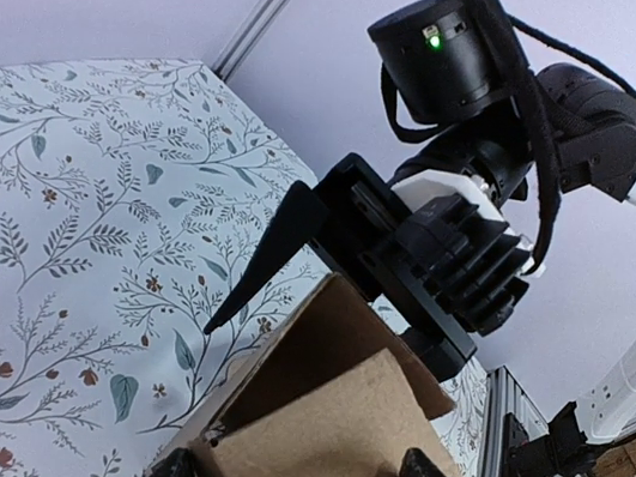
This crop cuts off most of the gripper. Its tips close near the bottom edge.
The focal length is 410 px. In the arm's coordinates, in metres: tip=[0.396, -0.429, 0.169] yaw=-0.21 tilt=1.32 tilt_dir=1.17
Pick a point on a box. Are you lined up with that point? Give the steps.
Box: pixel (301, 441)
Going straight down, the gripper lands at: (297, 472)
Gap right in the picture ≈ -0.006 m
Gap up in the picture ≈ 0.005 m
Picture right, in the arm's axes = (cos(yaw), sin(yaw)) = (cos(-0.21), sin(-0.21)) = (0.978, -0.208)
Picture up, in the arm's axes = (-sin(yaw), cos(yaw)) = (0.208, 0.978)
Move = gap right · picture right + gap up · picture up = -0.006 · (0.978, -0.208) + 0.005 · (0.208, 0.978) = (-0.005, 0.006) m
Goal = tip + move = (0.396, -0.429) + (-0.005, 0.006) = (0.391, -0.423) m
Distance to move = √((-0.005)² + 0.006²) = 0.008 m
Lined up (within 0.02 m)? 0.008 < 0.02, so yes
